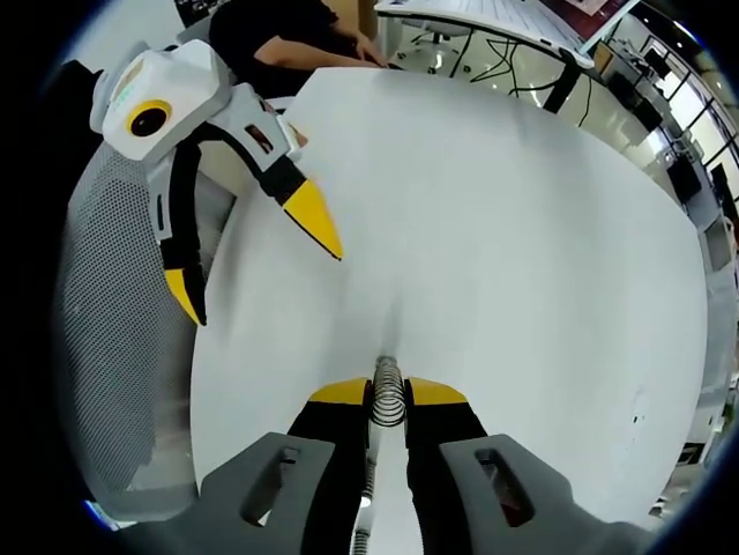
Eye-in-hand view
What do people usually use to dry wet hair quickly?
A hair dryer.

Compute the depth of the point at (355, 156) in camera coordinates. Give it in millimeters.
244 mm

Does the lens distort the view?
Yes, the wide-angle lens curves the scene and darkens the corners.

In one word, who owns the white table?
Unknown; the photo can't tell.

I need to know which is nearer the camera, the spring at (388, 392) or the point at (296, 237).
the spring at (388, 392)

Distance, the spring at (388, 392) to the point at (226, 176), in millimeters?
291 mm

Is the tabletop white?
Yes, it's white.

